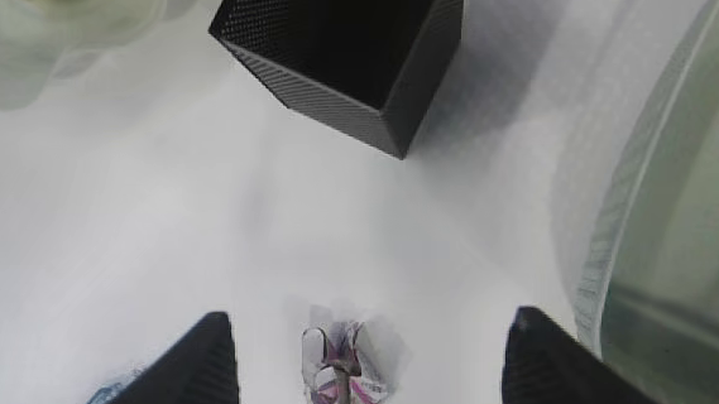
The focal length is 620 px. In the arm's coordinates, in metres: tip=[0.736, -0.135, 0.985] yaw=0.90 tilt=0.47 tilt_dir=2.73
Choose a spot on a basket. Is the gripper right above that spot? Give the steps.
Basket: pixel (686, 296)
Going straight down, the gripper lands at: (409, 257)
Error right in the image ≈ 0.130 m
Error up in the image ≈ -0.018 m
Image right, in the arm's axes = (cos(yaw), sin(yaw)) = (cos(0.90), sin(0.90)) = (0.622, 0.783)
Image up, in the arm's axes = (-sin(yaw), cos(yaw)) = (-0.783, 0.622)
Move = error right × image right + error up × image up = 0.130 × (0.622, 0.783) + (-0.018) × (-0.783, 0.622) = (0.095, 0.091) m
Goal = tip + move = (0.736, -0.135) + (0.095, 0.091) = (0.831, -0.044) m
Distance to move = √(0.095² + 0.091²) = 0.132 m
Lined up (within 0.02 m)? 0.132 ≥ 0.02, so no
